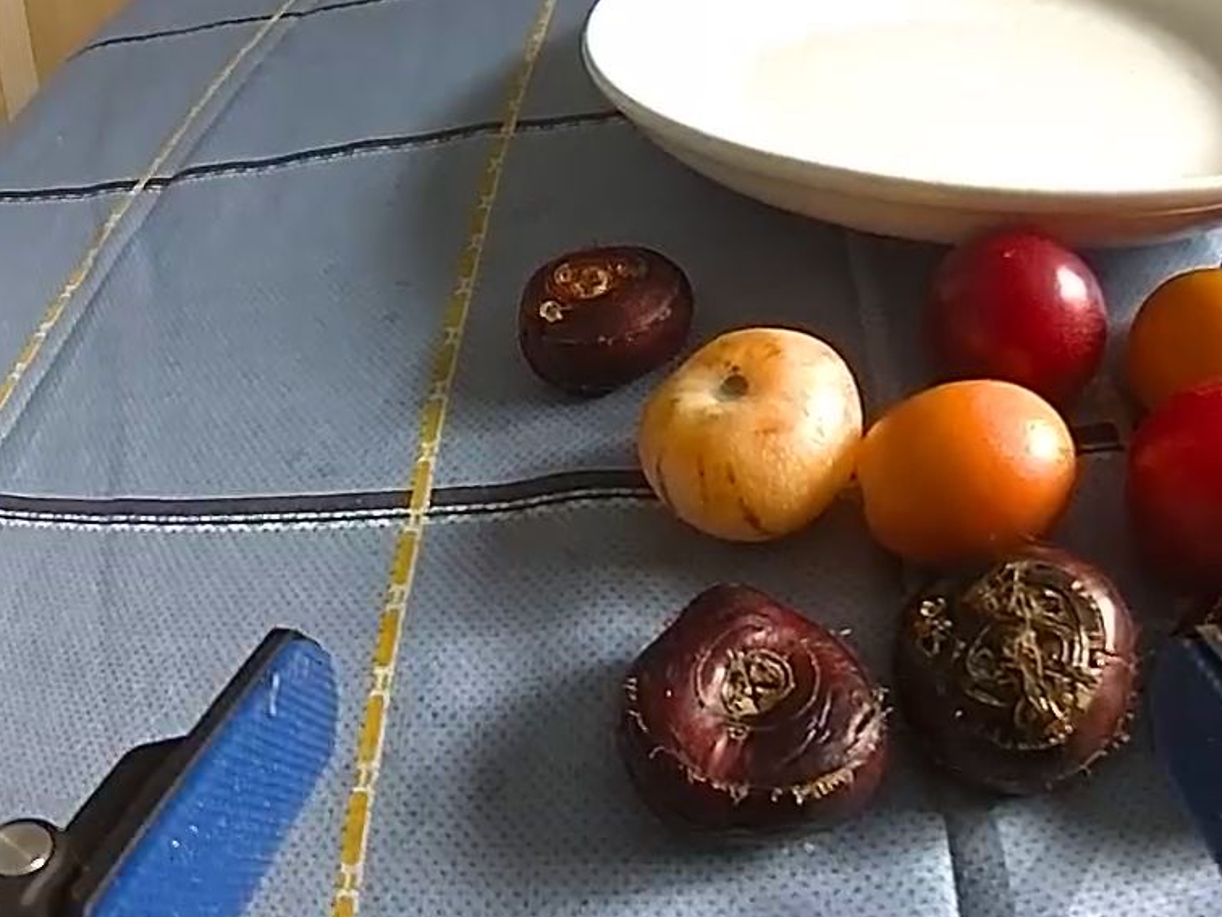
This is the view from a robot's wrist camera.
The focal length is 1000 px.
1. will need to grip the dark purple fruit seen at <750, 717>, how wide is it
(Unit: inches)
About 1.6 inches.
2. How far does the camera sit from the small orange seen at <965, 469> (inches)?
The small orange seen at <965, 469> sits about 6.7 inches away.
